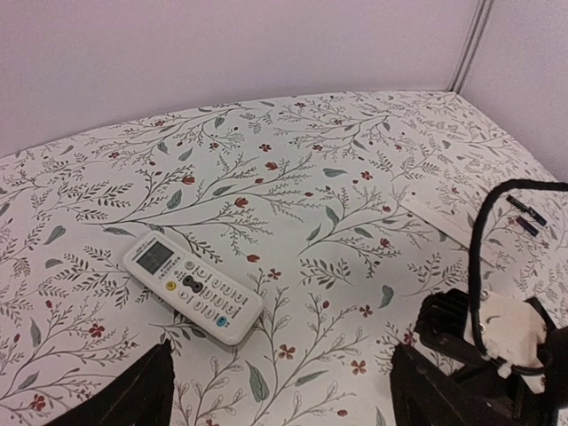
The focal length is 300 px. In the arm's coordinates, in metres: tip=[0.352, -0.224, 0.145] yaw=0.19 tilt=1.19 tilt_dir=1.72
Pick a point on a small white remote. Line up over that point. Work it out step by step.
Small white remote: pixel (211, 299)
Where the gripper would land: (261, 403)
Gap right in the picture ≈ -0.044 m
Gap up in the picture ≈ 0.078 m
Picture right, in the arm's axes = (cos(yaw), sin(yaw)) = (cos(0.19), sin(0.19)) = (0.982, 0.189)
Picture up, in the arm's axes = (-sin(yaw), cos(yaw)) = (-0.189, 0.982)
Move = gap right · picture right + gap up · picture up = -0.044 · (0.982, 0.189) + 0.078 · (-0.189, 0.982) = (-0.058, 0.068) m
Goal = tip + move = (0.352, -0.224) + (-0.058, 0.068) = (0.294, -0.156) m
Length of the move = √((-0.058)² + 0.068²) = 0.089 m
Lined up to begin with (within 0.02 m)? 0.089 ≥ 0.02, so no
